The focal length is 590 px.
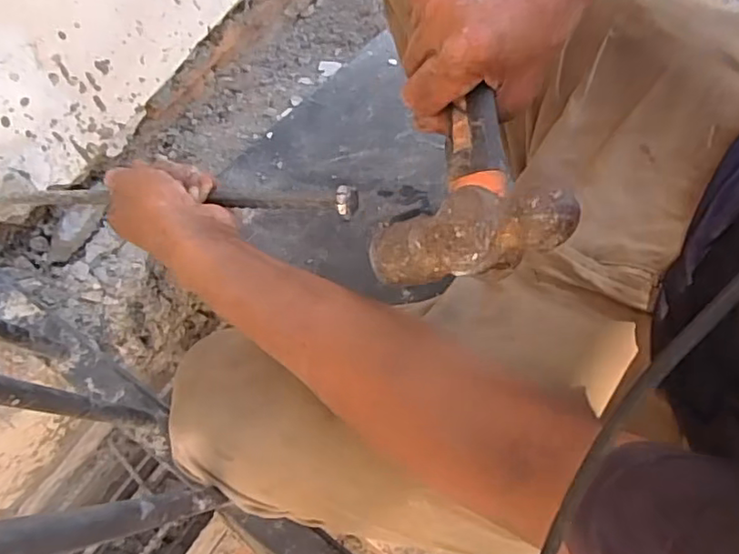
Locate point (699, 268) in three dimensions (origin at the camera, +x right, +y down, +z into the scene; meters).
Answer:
(0.217, -0.005, 0.393)

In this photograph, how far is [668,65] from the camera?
425 millimetres

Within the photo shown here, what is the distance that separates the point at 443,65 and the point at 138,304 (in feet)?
1.892

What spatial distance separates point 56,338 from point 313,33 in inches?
24.38

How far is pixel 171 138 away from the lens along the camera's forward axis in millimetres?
806

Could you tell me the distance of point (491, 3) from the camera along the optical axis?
29.8cm

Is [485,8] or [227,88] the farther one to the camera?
[227,88]

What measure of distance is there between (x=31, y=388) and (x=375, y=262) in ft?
0.665

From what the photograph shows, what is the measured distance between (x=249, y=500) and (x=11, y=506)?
503 millimetres

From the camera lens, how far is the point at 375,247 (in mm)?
352

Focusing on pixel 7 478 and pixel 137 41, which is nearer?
pixel 137 41

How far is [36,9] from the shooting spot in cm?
49.3

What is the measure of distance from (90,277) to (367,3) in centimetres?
59.3

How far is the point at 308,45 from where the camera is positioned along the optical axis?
0.913m

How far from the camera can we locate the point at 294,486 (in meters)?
0.385

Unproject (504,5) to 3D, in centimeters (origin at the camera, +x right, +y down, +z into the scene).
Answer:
(6.7, -13.6, 29.8)

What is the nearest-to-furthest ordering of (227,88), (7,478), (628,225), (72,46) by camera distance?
(628,225) < (72,46) < (7,478) < (227,88)

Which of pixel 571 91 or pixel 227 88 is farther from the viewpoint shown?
pixel 227 88

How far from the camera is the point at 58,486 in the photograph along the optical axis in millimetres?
815

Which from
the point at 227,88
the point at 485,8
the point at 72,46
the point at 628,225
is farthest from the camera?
the point at 227,88

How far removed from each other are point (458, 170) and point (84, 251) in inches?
21.74

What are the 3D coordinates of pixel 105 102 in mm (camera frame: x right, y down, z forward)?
(-282, -186, 620)

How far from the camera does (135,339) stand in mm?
767
